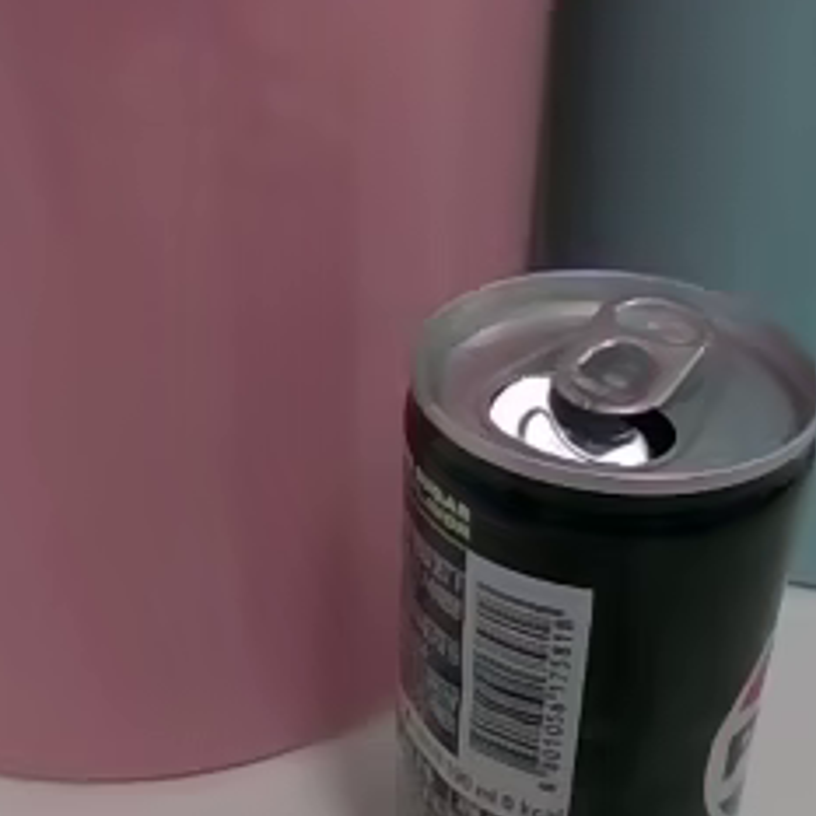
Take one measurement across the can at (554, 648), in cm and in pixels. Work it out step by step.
Real span: about 4.9 cm
Endpoints: (399, 617), (760, 689)
Span in pixels = sqrt((760 - 399)^2 + (689 - 617)^2) = 368 px
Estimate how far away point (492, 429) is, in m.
0.163
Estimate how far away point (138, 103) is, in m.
0.181
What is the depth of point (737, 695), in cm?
17.8
